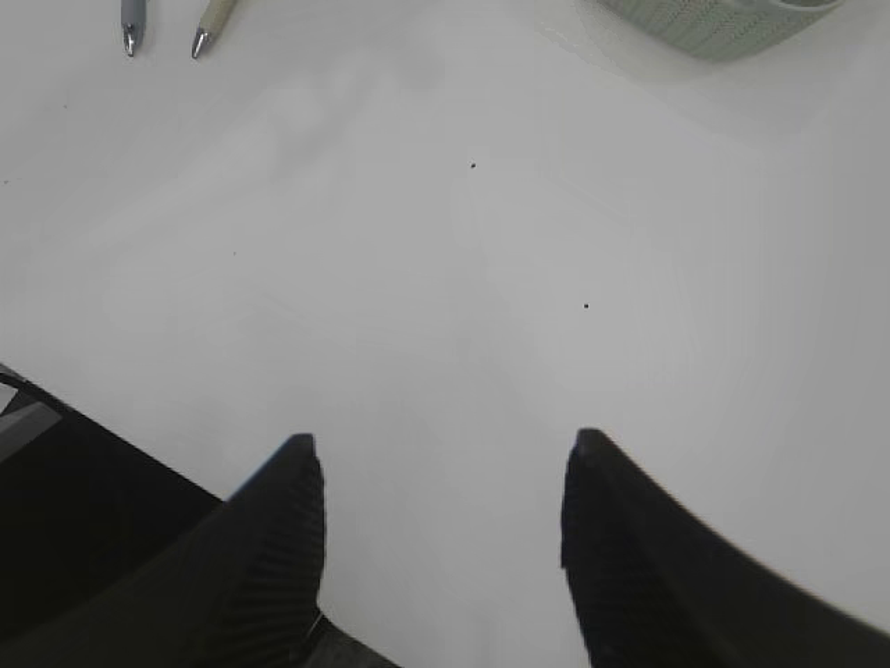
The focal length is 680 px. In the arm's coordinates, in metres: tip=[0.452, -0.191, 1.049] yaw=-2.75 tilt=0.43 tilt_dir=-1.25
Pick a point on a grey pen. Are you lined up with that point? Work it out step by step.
Grey pen: pixel (131, 42)
Going straight down, the gripper lands at: (416, 352)
Offset right in the image ~ -0.160 m
Offset up in the image ~ 0.178 m
Image right, in the arm's axes = (cos(yaw), sin(yaw)) = (cos(-2.75), sin(-2.75)) = (-0.924, -0.382)
Image up, in the arm's axes = (-sin(yaw), cos(yaw)) = (0.382, -0.924)
Move = offset right * image right + offset up * image up = -0.160 * (-0.924, -0.382) + 0.178 * (0.382, -0.924) = (0.216, -0.103) m
Target = tip + move = (0.452, -0.191) + (0.216, -0.103) = (0.668, -0.294) m
Distance to move = sqrt(0.216**2 + (-0.103)**2) = 0.239 m
Lined up (within 0.02 m)? 0.239 >= 0.02, so no
